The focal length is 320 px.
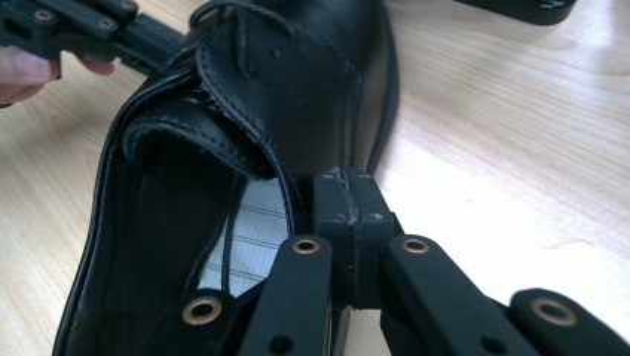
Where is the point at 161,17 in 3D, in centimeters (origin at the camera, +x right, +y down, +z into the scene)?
(-13.0, -13.7, 27.2)

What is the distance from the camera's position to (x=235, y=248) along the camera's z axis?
18.3 centimetres

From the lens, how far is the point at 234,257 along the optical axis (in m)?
0.182

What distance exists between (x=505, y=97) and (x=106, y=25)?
0.668ft

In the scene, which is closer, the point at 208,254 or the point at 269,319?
the point at 269,319

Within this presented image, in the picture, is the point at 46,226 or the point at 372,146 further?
the point at 46,226

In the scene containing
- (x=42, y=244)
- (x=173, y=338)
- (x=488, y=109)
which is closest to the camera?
(x=173, y=338)

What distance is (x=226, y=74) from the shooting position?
0.295ft

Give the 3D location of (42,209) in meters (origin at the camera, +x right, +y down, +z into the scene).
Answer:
(-0.197, 0.023, 0.232)

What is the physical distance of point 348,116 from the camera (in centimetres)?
14.7

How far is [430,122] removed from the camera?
18.1 centimetres

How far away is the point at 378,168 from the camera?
17.9cm

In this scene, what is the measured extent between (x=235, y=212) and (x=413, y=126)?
11.3cm

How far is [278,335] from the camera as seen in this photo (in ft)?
0.160

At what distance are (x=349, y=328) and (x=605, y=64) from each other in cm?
18.9

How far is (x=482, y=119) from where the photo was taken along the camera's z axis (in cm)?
17.4

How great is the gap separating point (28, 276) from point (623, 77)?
0.370 m

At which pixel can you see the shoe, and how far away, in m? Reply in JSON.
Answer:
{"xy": [297, 89], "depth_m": 0.109}
